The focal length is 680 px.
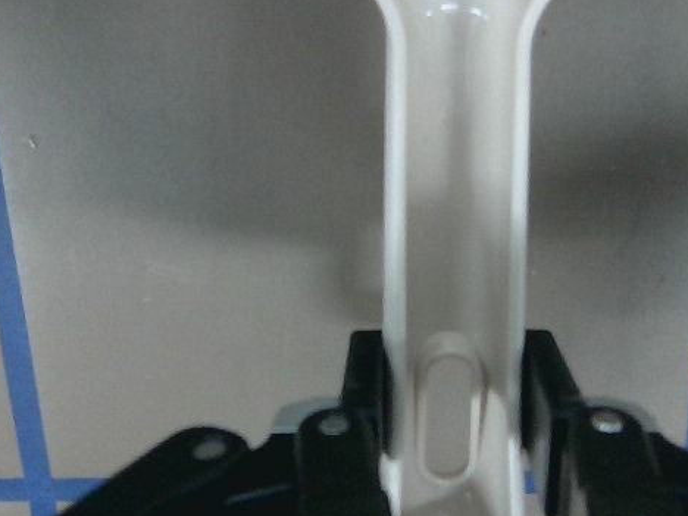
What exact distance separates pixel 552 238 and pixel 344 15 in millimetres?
100

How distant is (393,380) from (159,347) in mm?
116

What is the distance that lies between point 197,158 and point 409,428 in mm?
117

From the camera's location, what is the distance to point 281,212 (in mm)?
227

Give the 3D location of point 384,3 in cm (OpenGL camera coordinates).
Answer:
(0.9, 5.7, -15.0)

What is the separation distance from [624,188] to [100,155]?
172mm

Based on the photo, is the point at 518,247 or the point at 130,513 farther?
the point at 518,247

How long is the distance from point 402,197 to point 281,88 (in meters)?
0.082

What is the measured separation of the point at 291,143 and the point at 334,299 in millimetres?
54

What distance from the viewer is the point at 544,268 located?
22.7cm

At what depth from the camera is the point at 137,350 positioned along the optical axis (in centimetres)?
24.2

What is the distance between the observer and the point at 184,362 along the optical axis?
0.243 metres

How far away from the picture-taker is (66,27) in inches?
8.55

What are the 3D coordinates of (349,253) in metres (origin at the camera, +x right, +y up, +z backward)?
(0.002, 0.002, -0.229)

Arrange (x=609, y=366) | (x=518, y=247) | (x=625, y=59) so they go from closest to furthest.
(x=518, y=247) < (x=625, y=59) < (x=609, y=366)

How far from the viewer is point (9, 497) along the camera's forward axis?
0.851ft

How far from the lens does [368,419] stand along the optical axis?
117 millimetres

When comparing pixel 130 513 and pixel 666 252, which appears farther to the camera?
pixel 666 252

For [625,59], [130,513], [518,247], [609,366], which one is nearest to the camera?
[130,513]

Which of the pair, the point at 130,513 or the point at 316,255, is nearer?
the point at 130,513

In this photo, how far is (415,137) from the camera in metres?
0.159

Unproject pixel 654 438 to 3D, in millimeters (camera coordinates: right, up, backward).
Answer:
(49, -29, -106)

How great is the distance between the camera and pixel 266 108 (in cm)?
21.9
